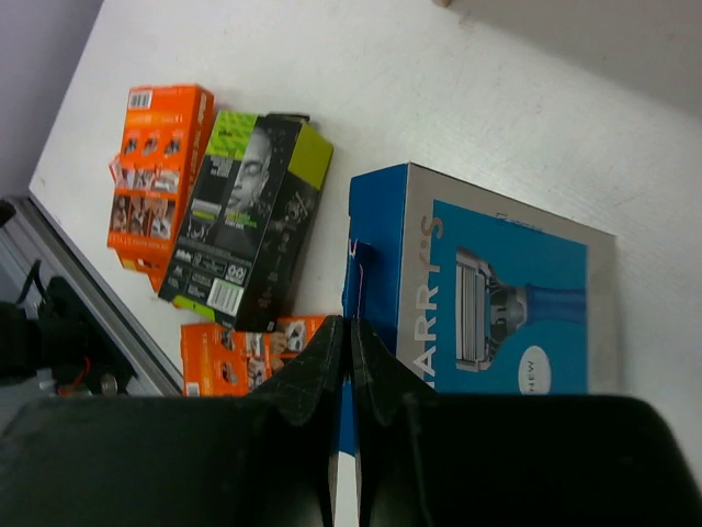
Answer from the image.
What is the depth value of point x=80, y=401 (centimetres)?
3.4 cm
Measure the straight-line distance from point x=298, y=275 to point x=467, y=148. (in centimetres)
18.8 cm
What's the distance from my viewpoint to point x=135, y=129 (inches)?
17.8 in
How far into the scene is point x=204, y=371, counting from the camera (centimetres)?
42.7 cm
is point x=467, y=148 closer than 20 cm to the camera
no
